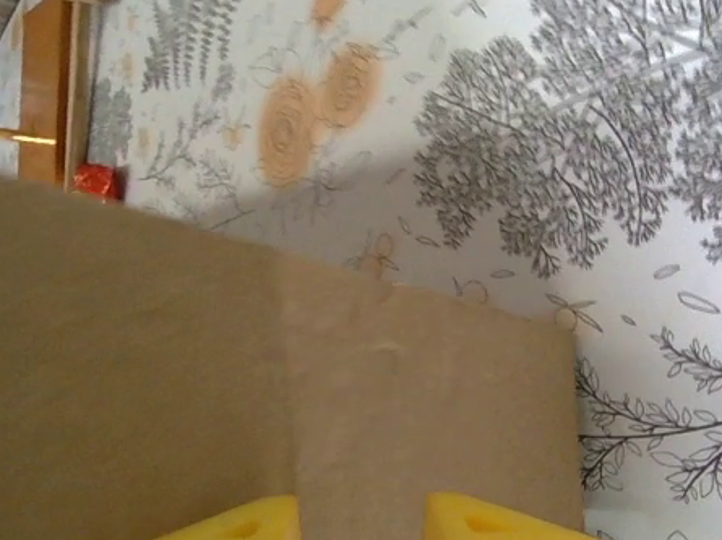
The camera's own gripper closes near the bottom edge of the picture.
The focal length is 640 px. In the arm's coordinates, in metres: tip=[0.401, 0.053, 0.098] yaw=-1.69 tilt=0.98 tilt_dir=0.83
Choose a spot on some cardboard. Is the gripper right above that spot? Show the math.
Cardboard: at (68, 377)
Where the gripper would land: (641, 446)
Gap right in the image: about -0.011 m
Gap up in the image: about 0.023 m
Image right, in the arm's axes = (cos(yaw), sin(yaw)) = (cos(-1.69), sin(-1.69)) = (-0.119, -0.993)
Image up, in the arm's axes = (-sin(yaw), cos(yaw)) = (0.993, -0.119)
Move = gap right * image right + gap up * image up = -0.011 * (-0.119, -0.993) + 0.023 * (0.993, -0.119) = (0.024, 0.008) m
Goal = tip + move = (0.401, 0.053) + (0.024, 0.008) = (0.425, 0.061) m
Length of the move = sqrt(0.024^2 + 0.008^2) = 0.025 m
Lined up (within 0.02 m)? 0.025 >= 0.02, so no
